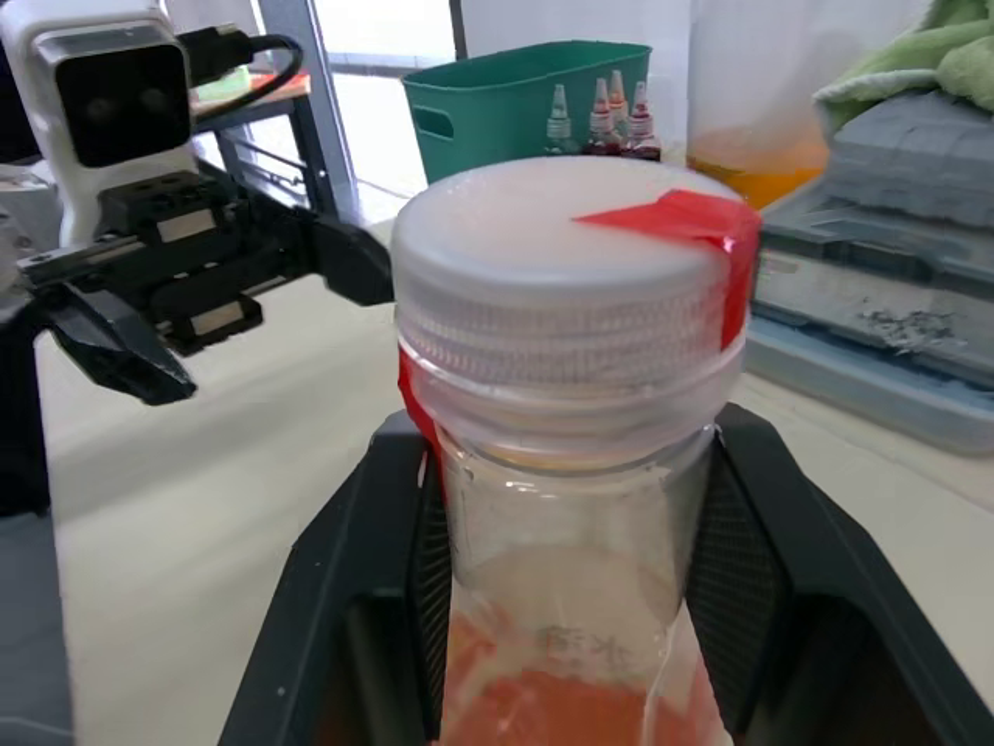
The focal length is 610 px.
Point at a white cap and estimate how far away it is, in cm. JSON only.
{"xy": [556, 333], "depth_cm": 5.6}
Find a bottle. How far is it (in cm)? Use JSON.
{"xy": [561, 143], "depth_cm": 58.4}
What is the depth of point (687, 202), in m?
0.067
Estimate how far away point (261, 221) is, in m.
0.222
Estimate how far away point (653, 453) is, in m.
0.065
